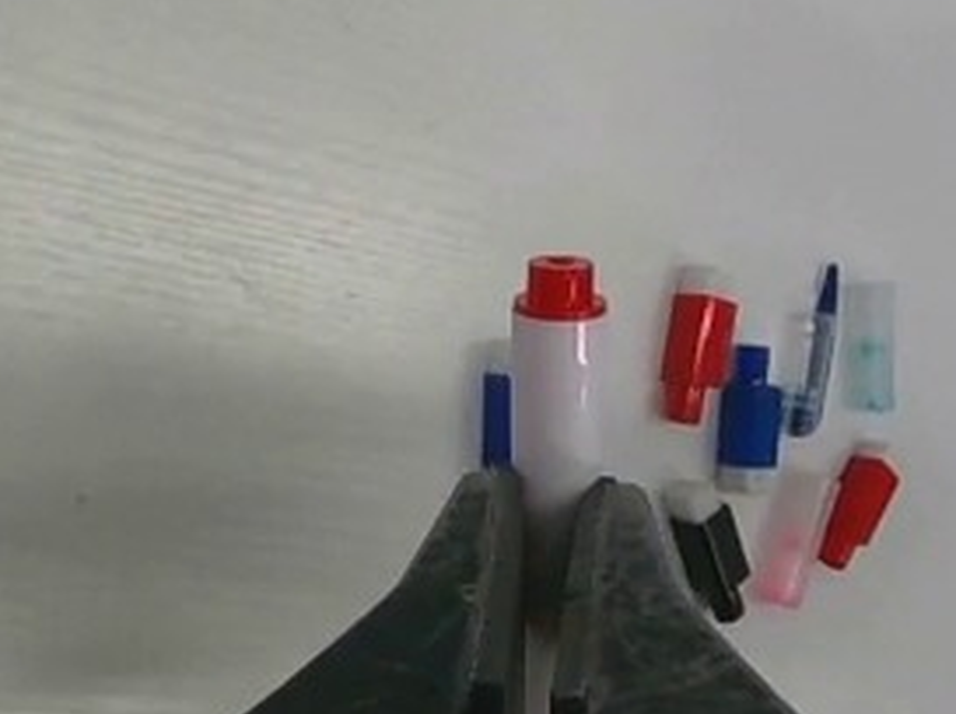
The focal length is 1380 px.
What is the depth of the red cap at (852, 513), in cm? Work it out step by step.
Actual span ~ 3.9 cm
Edge pixels: (827, 564), (885, 449)
Span in pixels = sqrt((885 - 827)**2 + (564 - 449)**2) = 129 px
Depth = focal length * actual span / span in pixels = 1380 * 3.9 / 129 = 41.7 cm
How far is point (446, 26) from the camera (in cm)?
30.5
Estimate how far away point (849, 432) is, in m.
0.406
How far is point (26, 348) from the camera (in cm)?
25.1
